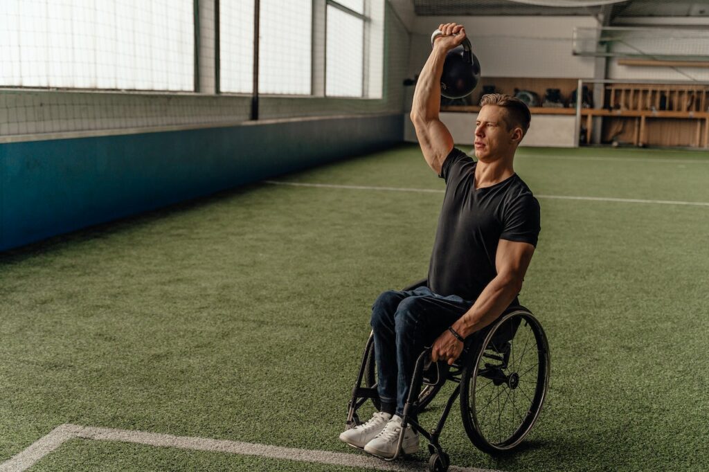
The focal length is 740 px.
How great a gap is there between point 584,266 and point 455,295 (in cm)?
305

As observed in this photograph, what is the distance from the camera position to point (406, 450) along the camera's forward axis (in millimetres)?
2227

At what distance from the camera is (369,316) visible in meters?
3.88

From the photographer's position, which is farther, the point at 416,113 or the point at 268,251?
the point at 268,251

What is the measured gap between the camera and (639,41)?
18.2 m

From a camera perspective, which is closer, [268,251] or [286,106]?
[268,251]

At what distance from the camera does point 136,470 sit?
2.23 metres

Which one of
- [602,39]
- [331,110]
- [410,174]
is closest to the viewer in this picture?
[410,174]

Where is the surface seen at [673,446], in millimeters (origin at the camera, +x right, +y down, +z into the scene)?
(1047, 692, 2443)

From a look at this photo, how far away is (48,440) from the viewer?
242 cm

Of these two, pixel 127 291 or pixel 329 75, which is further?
pixel 329 75

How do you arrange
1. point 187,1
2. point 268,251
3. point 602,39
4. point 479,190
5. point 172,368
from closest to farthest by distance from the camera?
point 479,190 → point 172,368 → point 268,251 → point 187,1 → point 602,39

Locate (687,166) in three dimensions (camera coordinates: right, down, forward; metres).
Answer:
(5.72, -1.19, 12.77)

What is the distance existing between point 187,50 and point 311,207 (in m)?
2.40

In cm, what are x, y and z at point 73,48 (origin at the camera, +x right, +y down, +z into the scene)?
(-235, -157, 622)

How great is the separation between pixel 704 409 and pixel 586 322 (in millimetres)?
1101

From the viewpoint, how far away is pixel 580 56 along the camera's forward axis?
60.5 ft

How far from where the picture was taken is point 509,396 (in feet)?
9.40

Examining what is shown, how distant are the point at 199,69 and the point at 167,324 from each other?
5.39m

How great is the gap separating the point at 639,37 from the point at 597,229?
13.5m

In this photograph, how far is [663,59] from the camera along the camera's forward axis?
17.9 meters

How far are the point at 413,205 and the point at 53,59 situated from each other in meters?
3.70

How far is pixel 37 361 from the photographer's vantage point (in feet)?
10.3
